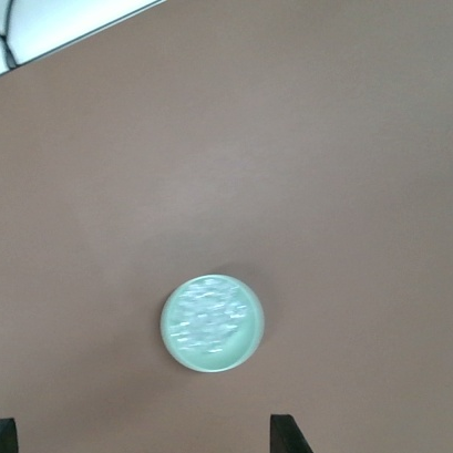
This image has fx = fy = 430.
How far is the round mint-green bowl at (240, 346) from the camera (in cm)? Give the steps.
Real size ≈ 14.3 cm
Edges: (161, 323), (264, 323)
Apparent size = 264 − 161 = 103 px
Distance from the camera = focal length × real size / apparent size = 430 × 14.3 / 103 = 59.7 cm
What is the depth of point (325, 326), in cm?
64.6
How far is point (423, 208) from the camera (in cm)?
64.3
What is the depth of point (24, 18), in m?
0.61
